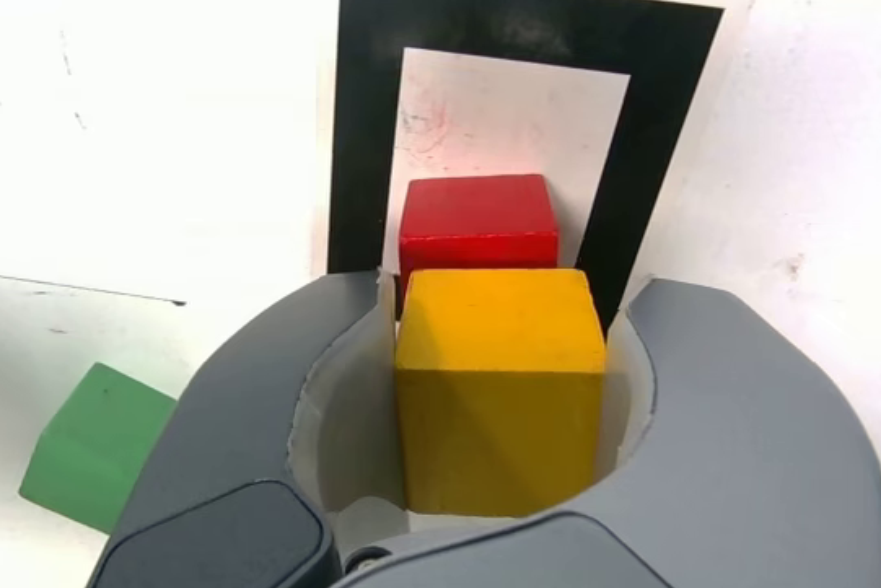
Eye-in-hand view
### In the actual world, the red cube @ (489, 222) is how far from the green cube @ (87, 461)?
6.2 inches

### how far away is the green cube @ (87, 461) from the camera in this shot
8.5 inches

